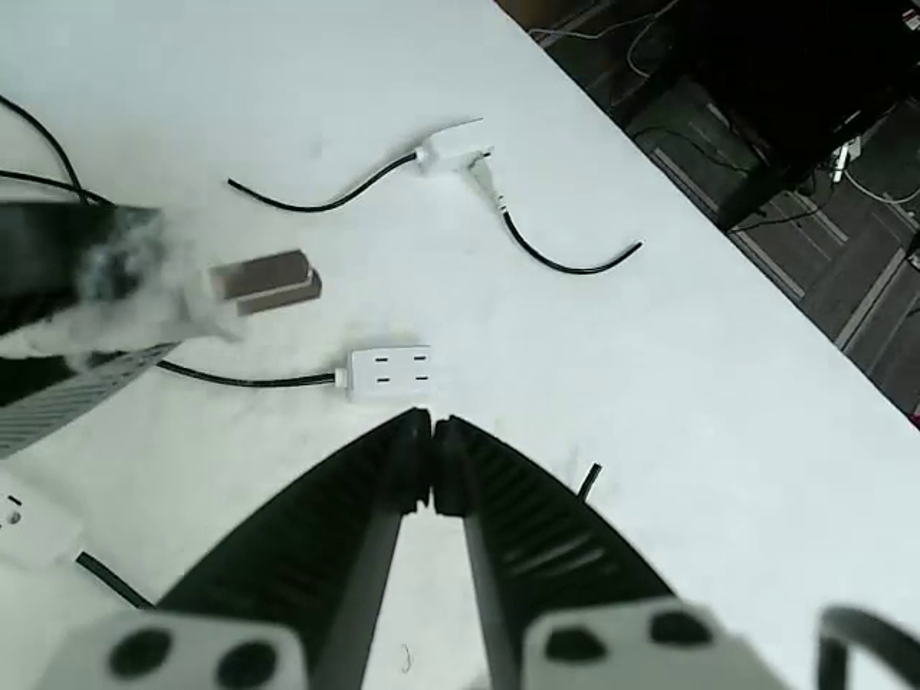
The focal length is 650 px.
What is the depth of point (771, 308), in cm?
50.0
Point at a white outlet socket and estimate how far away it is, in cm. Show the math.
Pixel: (391, 371)
Edges: (335, 377), (430, 371)
Size in pixels = sqrt((430 - 335)^2 + (377 - 371)^2) = 95 px
Actual size: about 5.7 cm
Distance from the camera = focal length * actual size / size in pixels = 650 * 5.7 / 95 = 39.0 cm
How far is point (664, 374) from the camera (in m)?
0.452
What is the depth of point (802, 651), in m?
0.405
